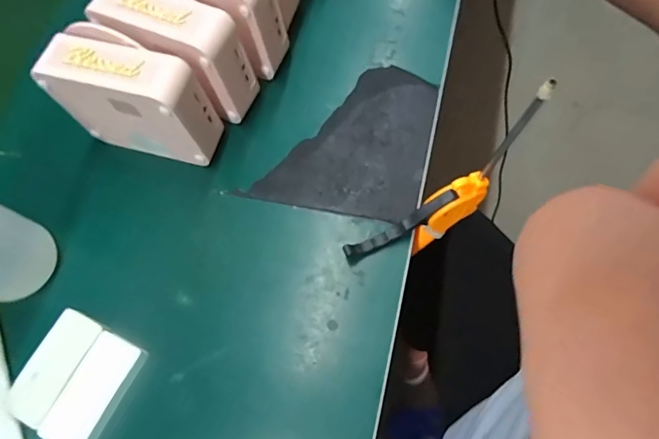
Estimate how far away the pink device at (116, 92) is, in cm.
37.5
